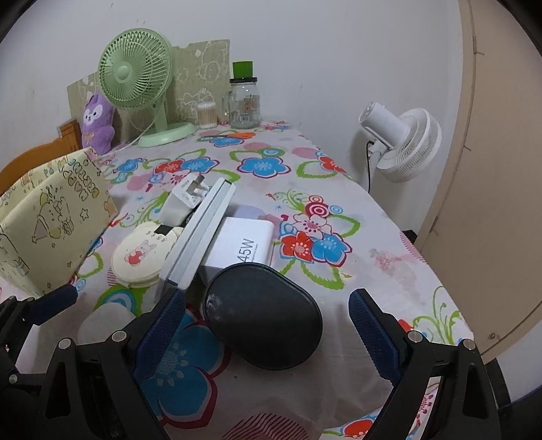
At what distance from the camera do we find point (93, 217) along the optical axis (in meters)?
0.187

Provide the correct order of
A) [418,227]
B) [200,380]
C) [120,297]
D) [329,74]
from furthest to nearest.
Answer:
1. [418,227]
2. [329,74]
3. [120,297]
4. [200,380]

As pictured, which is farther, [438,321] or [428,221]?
[428,221]

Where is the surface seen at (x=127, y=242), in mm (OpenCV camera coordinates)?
(-143, 21, 183)

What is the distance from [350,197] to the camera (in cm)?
26.1

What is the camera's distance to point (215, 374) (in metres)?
0.102

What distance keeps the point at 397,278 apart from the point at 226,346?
14.6 cm

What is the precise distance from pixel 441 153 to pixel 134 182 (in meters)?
1.240

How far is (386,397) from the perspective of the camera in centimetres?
8.3

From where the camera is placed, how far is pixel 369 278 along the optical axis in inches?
6.31

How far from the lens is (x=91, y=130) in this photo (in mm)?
448

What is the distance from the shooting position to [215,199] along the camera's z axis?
7.02 inches

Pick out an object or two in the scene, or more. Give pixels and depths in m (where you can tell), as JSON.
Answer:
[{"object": "black oval case", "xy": [261, 317], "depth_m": 0.111}, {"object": "beige door", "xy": [498, 201]}, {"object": "white fan", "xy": [403, 144], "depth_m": 0.561}]

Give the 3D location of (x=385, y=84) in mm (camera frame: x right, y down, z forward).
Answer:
(434, -521, 625)

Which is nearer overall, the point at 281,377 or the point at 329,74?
the point at 281,377

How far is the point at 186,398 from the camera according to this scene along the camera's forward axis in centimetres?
8.7

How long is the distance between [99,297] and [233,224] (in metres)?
0.141

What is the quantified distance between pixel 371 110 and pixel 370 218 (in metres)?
0.495
